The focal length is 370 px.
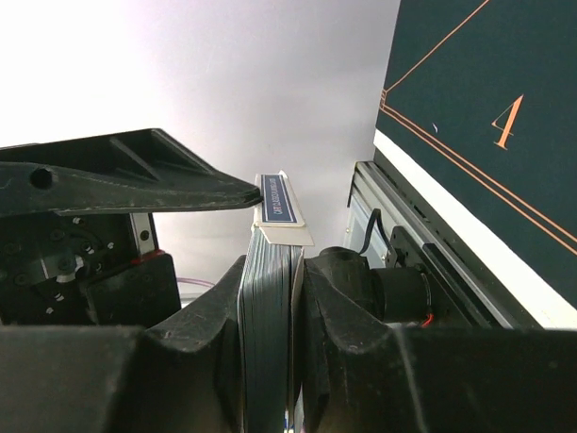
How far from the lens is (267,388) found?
0.317 ft

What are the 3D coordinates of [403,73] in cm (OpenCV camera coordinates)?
(15.3, -19.1, 49.4)

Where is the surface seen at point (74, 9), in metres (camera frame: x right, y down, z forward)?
(-0.284, -0.275, 0.486)

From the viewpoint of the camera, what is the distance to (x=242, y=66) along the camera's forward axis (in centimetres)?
55.4

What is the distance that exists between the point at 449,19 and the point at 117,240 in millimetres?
391

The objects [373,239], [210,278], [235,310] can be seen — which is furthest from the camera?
[210,278]

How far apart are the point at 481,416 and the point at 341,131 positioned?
0.62m

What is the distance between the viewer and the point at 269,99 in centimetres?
58.5

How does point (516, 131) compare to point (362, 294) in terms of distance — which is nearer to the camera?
point (516, 131)

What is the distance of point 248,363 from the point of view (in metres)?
0.10

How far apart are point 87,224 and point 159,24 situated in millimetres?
431

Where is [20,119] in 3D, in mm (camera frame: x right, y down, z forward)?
(-404, -146, 549)

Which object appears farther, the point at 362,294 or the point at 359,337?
the point at 362,294

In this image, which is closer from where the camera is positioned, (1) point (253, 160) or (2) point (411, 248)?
(2) point (411, 248)

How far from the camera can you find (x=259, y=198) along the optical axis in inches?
5.96

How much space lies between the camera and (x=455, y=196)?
0.38 meters

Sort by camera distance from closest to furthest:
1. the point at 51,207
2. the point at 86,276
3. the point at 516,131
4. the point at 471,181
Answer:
the point at 51,207, the point at 86,276, the point at 516,131, the point at 471,181

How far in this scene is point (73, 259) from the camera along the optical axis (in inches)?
6.98

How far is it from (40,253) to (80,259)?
0.78 inches

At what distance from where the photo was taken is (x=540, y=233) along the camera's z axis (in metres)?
0.28

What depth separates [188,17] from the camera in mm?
511

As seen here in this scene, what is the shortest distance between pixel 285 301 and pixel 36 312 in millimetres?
148

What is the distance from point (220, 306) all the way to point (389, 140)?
49.1cm
